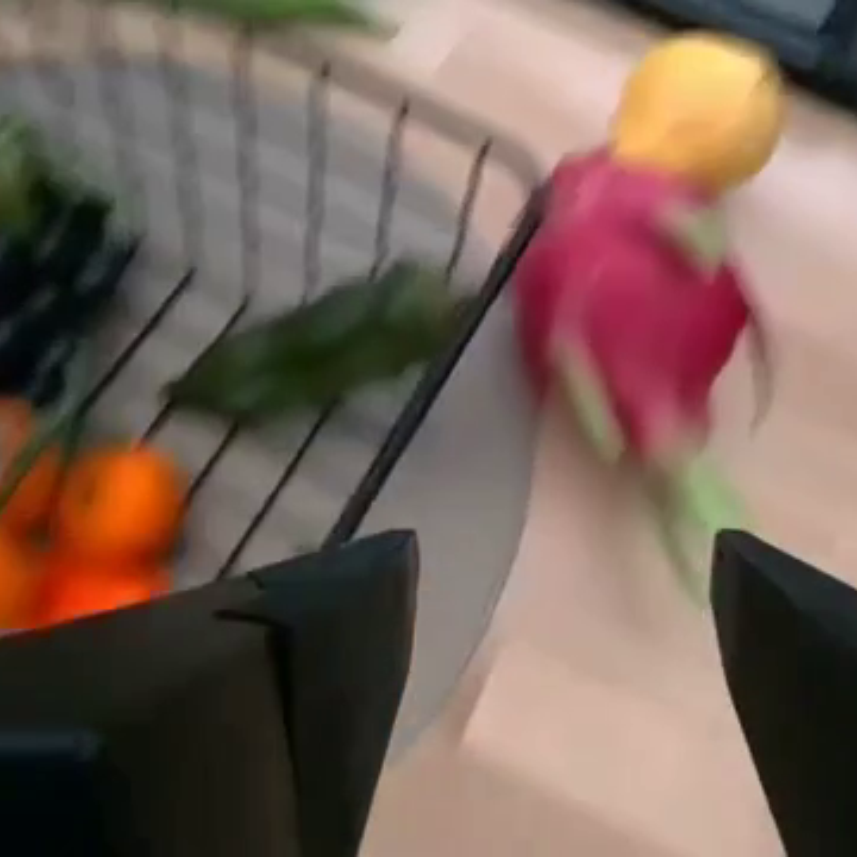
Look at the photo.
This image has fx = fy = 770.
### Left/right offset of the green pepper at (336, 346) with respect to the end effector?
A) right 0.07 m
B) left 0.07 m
B) left 0.07 m

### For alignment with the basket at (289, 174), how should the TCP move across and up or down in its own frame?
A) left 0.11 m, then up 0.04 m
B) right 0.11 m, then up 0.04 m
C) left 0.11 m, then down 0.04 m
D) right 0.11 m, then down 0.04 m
A) left 0.11 m, then up 0.04 m

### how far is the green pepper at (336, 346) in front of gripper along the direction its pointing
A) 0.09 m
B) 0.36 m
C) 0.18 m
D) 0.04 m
C) 0.18 m

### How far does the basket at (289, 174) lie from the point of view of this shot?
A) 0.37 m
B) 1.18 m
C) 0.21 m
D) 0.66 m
A) 0.37 m

